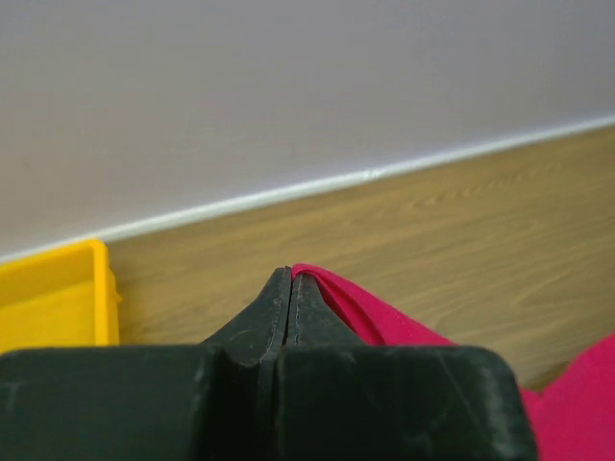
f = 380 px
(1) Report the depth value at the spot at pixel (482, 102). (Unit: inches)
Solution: 20.7 inches.
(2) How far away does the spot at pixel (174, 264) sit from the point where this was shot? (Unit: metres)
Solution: 0.481 metres.
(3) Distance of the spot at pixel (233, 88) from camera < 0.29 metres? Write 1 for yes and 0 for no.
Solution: 0
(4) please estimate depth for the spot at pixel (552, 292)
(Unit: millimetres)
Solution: 435 millimetres.
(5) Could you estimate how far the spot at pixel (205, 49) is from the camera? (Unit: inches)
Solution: 14.6 inches.
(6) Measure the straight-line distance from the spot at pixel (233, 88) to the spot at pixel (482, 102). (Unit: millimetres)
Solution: 348 millimetres.
